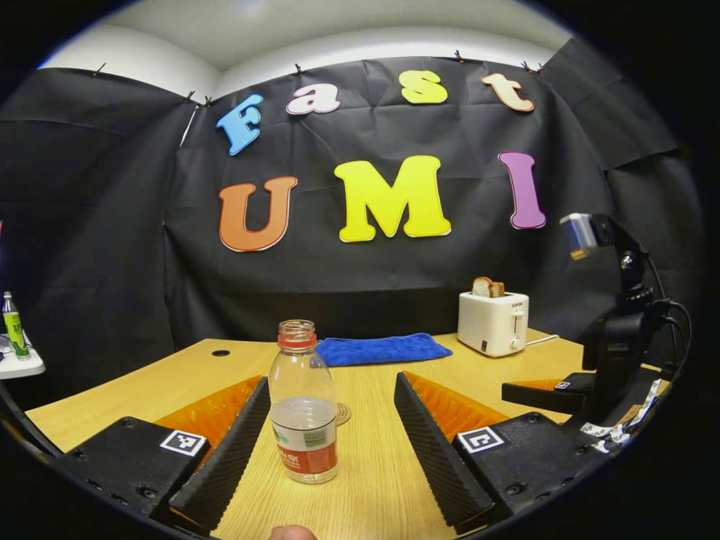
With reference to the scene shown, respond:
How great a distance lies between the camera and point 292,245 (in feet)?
2.440

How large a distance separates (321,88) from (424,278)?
0.952 metres

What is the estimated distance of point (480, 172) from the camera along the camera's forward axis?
68.5cm

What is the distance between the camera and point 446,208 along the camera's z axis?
0.701 metres

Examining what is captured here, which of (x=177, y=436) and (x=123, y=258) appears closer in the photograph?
(x=177, y=436)

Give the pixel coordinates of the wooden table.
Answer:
(377, 493)

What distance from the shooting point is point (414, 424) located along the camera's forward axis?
10.2 cm

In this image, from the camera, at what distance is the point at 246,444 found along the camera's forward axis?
0.266 ft

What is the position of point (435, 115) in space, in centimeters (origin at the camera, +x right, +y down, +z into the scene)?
(28.4, -61.8, 71.9)

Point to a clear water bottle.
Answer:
(303, 413)

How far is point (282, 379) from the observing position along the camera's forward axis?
0.532 ft

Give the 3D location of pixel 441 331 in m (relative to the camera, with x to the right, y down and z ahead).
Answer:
(0.246, 0.208, 0.715)

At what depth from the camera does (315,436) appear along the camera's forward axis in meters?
0.155

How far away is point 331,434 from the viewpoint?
6.48 inches

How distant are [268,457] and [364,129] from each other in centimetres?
98.5

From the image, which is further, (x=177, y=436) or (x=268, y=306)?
(x=268, y=306)

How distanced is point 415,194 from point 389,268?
0.857 feet

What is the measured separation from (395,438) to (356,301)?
0.473m

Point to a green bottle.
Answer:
(11, 326)
